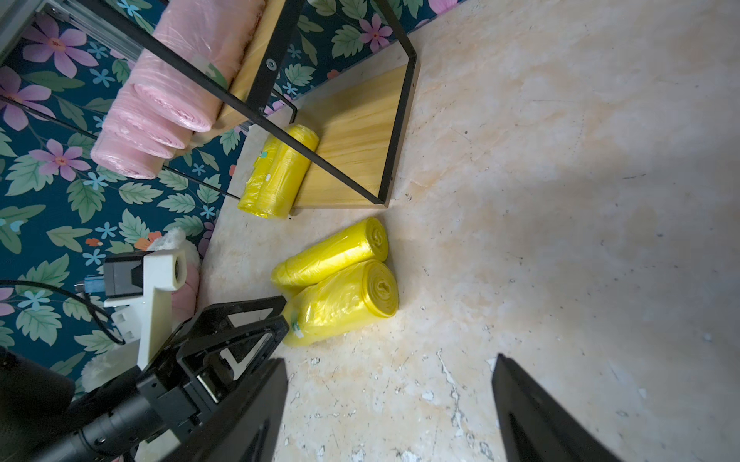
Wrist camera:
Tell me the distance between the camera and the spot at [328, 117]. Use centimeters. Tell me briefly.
The spot at [328, 117] lies at roughly 44.2cm from the camera.
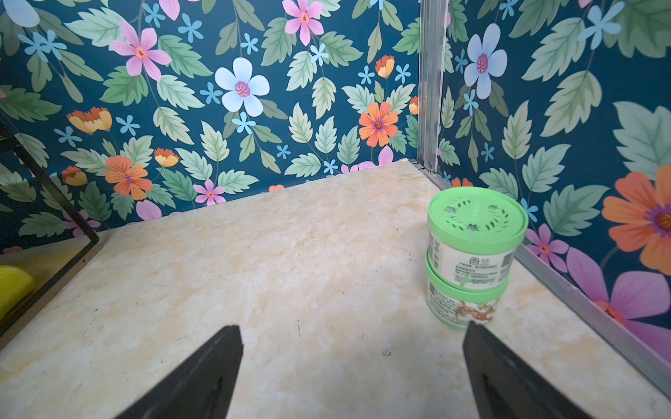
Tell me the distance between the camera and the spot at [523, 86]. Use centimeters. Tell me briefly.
The spot at [523, 86] lies at roughly 30.3cm from the camera.
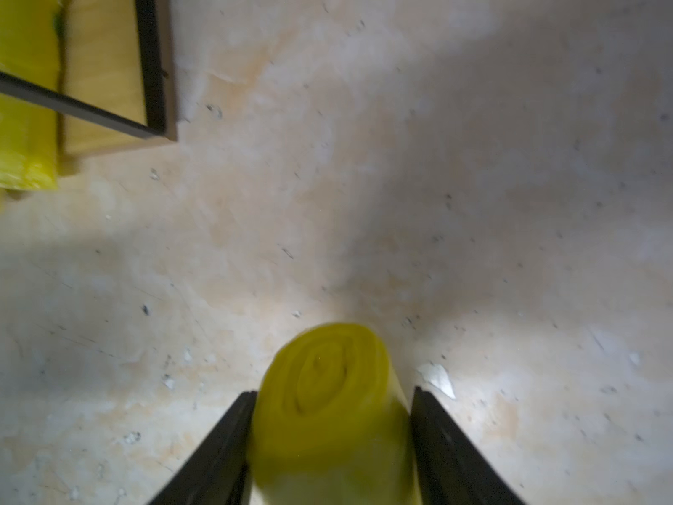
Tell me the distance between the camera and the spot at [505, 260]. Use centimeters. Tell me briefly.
The spot at [505, 260] lies at roughly 12.9cm from the camera.
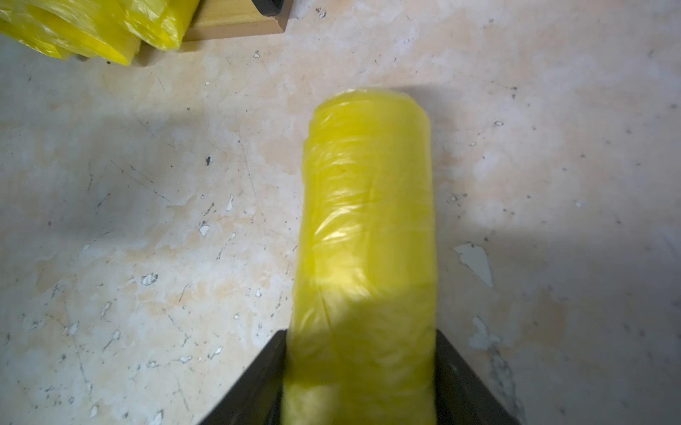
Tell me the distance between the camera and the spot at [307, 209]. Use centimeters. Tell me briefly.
The spot at [307, 209] lies at roughly 9.1cm from the camera.
